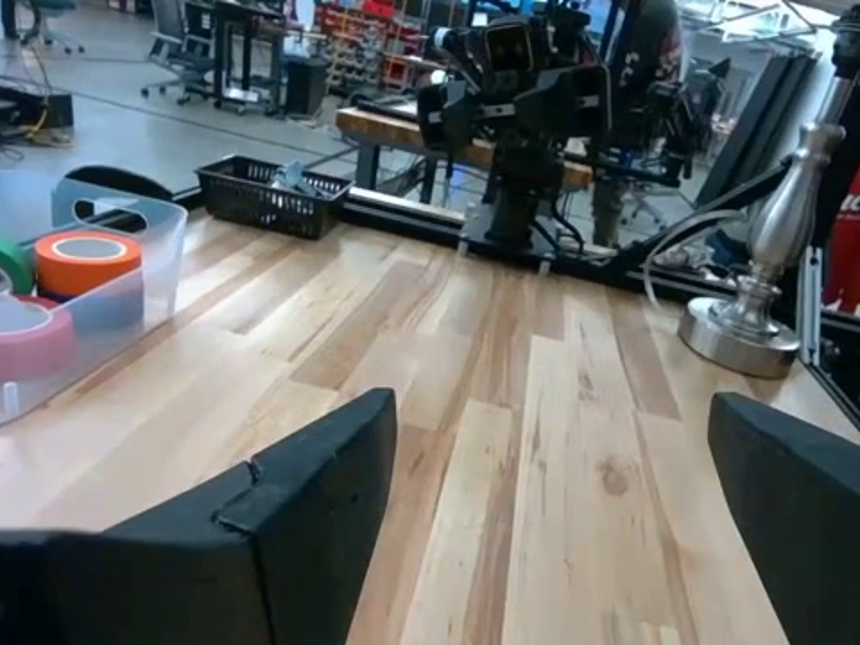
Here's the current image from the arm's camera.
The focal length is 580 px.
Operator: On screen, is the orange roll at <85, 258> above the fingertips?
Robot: yes
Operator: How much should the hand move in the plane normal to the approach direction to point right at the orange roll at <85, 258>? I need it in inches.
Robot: 11.9 left / 1.4 down
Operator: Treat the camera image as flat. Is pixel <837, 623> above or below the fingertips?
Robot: below
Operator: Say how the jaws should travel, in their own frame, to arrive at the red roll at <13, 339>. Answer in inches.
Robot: 10.7 left / 2.1 down / 7.3 forward
